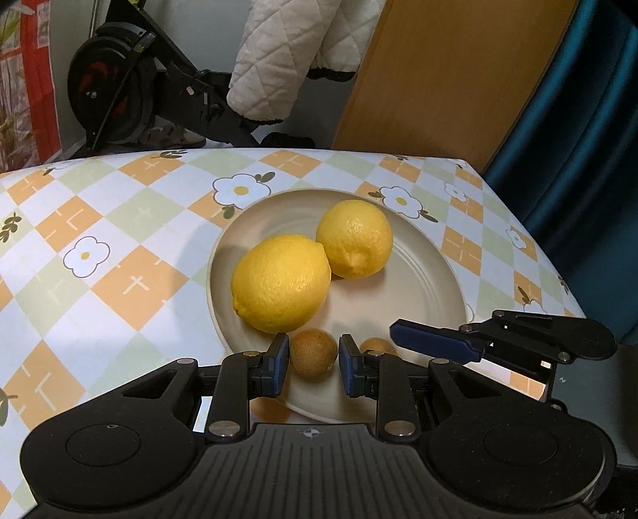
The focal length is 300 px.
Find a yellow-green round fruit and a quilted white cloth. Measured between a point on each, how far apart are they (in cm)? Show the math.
Yellow-green round fruit: pixel (280, 283), depth ≈ 16.1 cm
Quilted white cloth: pixel (289, 36), depth ≈ 47.2 cm
Difference in the image plane ≈ 48.5 cm
Depth difference = 47.2 - 16.1 = 31.1 cm
Total distance = √(difference in the image plane² + depth difference²) = √(48.5² + 31.1²) = 57.6 cm
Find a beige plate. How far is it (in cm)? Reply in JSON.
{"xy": [417, 285], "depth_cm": 24.9}
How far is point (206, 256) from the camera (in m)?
0.221
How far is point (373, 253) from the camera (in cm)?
19.9
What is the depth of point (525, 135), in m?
0.419
